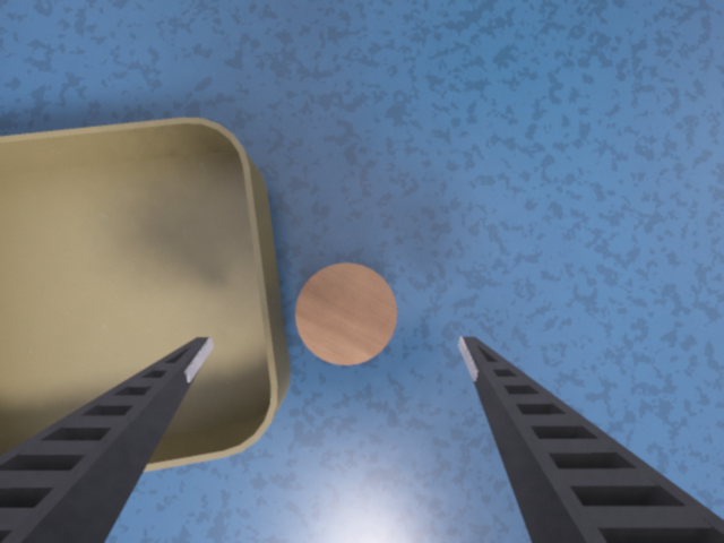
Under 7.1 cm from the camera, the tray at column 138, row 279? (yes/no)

No.

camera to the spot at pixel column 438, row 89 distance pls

Approx. 15.3 cm.

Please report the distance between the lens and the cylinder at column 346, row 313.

Approx. 12.2 cm.

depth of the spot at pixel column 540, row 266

Approx. 15.1 cm.

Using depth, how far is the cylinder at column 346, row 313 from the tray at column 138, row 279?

Approx. 9.4 cm.

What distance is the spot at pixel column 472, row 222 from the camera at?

Approx. 15.0 cm.

